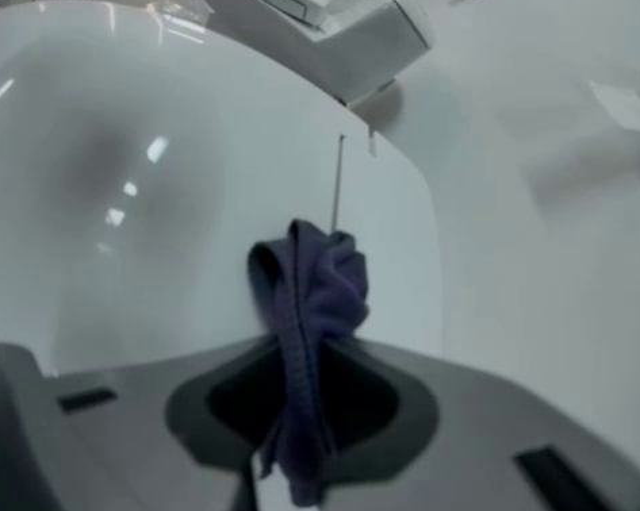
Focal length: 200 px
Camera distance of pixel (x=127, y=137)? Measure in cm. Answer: 7.2 cm
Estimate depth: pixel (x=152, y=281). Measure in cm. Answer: 7.8 cm
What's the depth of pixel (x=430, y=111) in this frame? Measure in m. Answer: 0.477 m
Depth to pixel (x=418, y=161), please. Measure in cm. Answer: 47.0 cm
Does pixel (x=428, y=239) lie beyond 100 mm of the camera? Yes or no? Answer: yes
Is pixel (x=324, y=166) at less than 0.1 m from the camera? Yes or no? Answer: no
